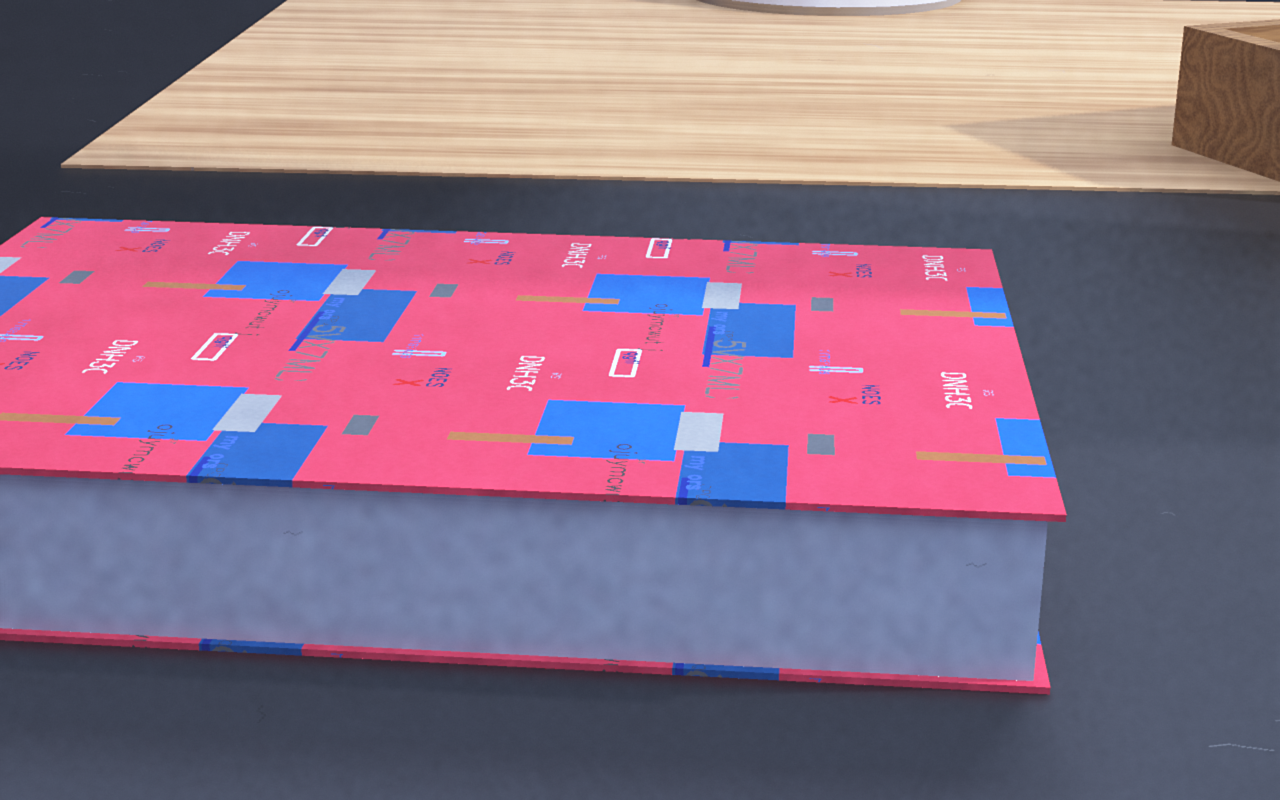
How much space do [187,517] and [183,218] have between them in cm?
22.4

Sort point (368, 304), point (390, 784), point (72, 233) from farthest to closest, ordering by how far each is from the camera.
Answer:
point (72, 233)
point (368, 304)
point (390, 784)

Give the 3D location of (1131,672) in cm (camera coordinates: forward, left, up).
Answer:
(26.2, -6.5, -3.6)

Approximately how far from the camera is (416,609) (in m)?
0.262

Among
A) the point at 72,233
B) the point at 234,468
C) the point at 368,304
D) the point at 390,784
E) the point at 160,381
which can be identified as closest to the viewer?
the point at 390,784

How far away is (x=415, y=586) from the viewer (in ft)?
0.855

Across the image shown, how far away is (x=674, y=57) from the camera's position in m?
0.667

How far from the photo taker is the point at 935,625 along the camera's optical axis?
256mm

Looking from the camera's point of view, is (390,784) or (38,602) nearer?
(390,784)

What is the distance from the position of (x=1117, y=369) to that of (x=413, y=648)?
169mm

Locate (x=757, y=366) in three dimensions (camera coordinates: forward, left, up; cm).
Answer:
(29.9, -1.8, 0.5)

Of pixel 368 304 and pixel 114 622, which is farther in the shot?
pixel 368 304

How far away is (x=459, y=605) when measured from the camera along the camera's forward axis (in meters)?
0.261

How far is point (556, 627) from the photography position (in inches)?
10.27

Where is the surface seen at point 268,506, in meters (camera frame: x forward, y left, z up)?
(0.258, 0.048, -0.014)

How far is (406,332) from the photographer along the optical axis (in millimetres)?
312

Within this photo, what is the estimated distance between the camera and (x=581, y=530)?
0.839 ft

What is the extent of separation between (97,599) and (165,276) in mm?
88

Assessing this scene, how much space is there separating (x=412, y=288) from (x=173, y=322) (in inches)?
1.61

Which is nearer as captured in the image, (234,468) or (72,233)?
(234,468)

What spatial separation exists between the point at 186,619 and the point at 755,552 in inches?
3.03

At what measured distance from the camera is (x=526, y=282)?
1.109 ft

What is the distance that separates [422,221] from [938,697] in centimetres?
24.7
